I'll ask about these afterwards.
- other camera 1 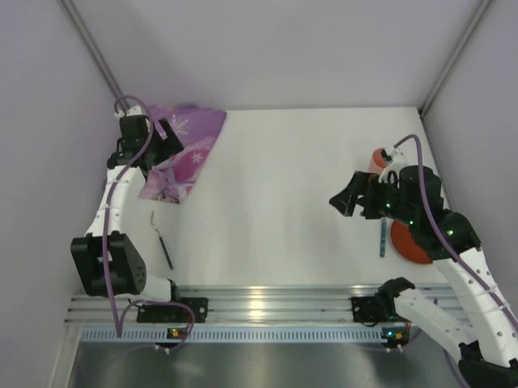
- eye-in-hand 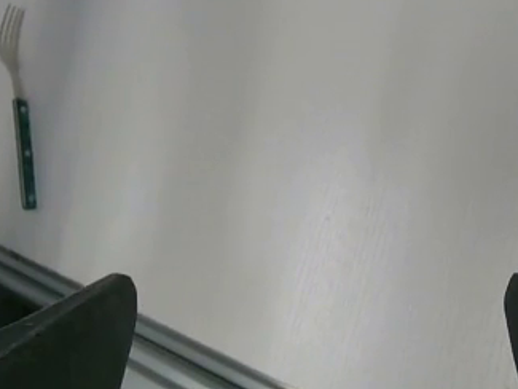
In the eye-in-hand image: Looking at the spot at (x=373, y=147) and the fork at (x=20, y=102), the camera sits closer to the spot at (x=373, y=147).
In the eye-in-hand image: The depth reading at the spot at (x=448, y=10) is 39.8 cm.
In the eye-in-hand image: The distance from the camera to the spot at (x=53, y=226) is 62.9 cm.
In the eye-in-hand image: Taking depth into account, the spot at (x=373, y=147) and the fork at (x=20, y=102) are 41.0 cm apart.
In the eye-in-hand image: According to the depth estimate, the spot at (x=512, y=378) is 36.0 cm from the camera.
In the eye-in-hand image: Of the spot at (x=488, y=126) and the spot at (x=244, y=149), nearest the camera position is the spot at (x=488, y=126).
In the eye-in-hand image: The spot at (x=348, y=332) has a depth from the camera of 42.8 cm.
